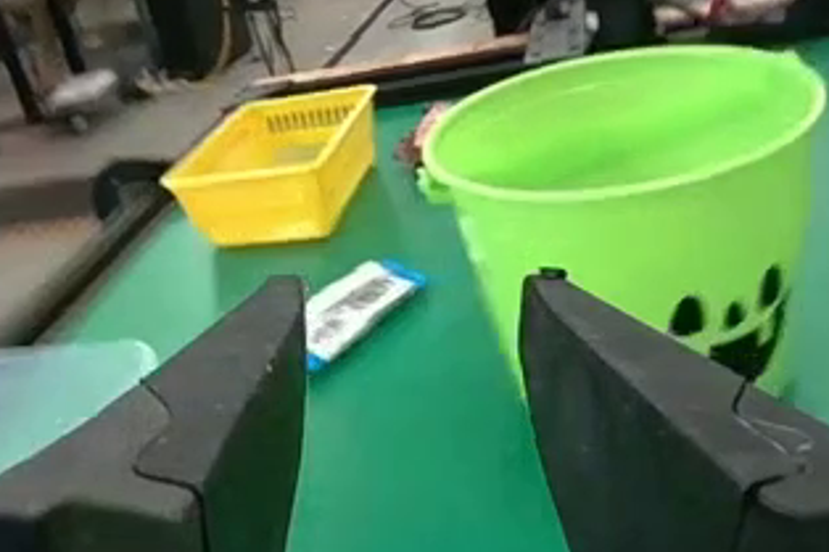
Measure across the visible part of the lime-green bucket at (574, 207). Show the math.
Actual size: about 12.8 cm
Edge pixels: (432, 196), (806, 223)
Apparent size = sqrt((806 - 432)^2 + (223 - 196)^2) = 375 px
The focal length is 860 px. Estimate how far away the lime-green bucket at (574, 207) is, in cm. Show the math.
Distance = focal length * actual size / apparent size = 860 * 12.8 / 375 = 29.4 cm
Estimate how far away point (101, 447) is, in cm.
6.4
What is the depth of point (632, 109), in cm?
39.1
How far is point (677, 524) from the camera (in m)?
0.067
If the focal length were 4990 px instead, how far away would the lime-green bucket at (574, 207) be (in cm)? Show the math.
Distance = focal length * actual size / apparent size = 4990 * 12.8 / 375 = 170.3 cm
